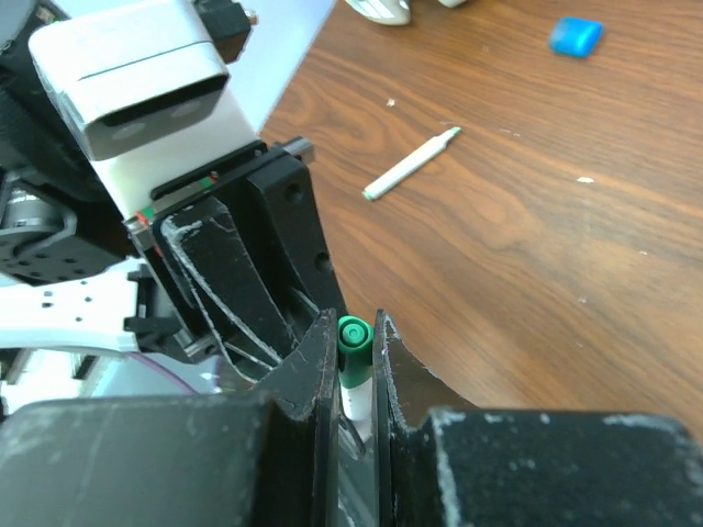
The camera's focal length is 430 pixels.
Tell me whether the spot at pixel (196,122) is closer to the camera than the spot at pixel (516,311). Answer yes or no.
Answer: Yes
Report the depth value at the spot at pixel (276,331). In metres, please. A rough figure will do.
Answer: 0.17 m
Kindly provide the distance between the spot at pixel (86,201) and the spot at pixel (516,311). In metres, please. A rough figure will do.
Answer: 0.28 m
